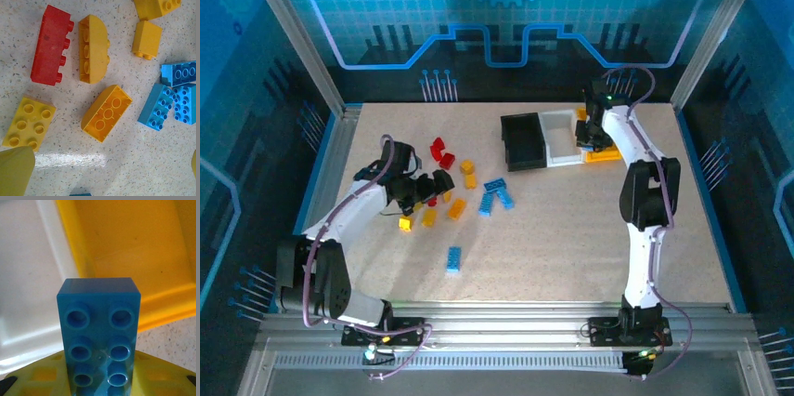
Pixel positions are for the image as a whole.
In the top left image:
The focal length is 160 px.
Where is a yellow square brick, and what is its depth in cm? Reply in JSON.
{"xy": [28, 128], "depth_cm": 14.7}
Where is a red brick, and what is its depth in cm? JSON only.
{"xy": [52, 51], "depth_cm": 13.4}
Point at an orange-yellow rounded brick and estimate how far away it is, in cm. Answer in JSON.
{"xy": [106, 113], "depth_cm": 18.8}
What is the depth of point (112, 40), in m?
0.192
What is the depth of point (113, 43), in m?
0.193
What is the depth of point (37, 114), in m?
0.149
